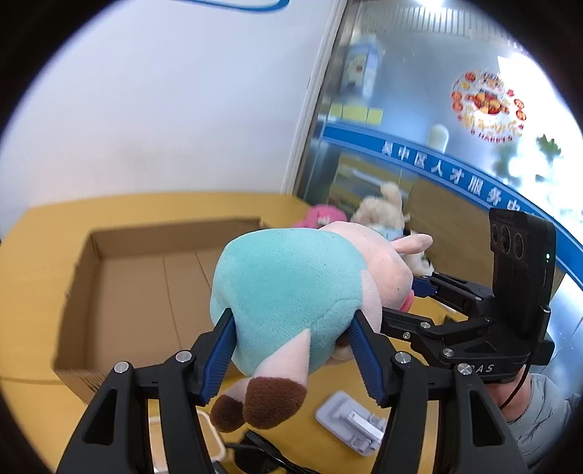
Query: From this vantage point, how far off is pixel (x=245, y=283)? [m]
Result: approximately 0.110 metres
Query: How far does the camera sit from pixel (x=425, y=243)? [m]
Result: approximately 0.165 metres
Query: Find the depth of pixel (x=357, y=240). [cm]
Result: approximately 14.9 centimetres
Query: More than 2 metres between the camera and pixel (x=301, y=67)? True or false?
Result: false
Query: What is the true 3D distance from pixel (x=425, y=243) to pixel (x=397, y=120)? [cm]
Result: approximately 84.4 centimetres
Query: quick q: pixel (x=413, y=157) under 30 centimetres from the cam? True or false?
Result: false
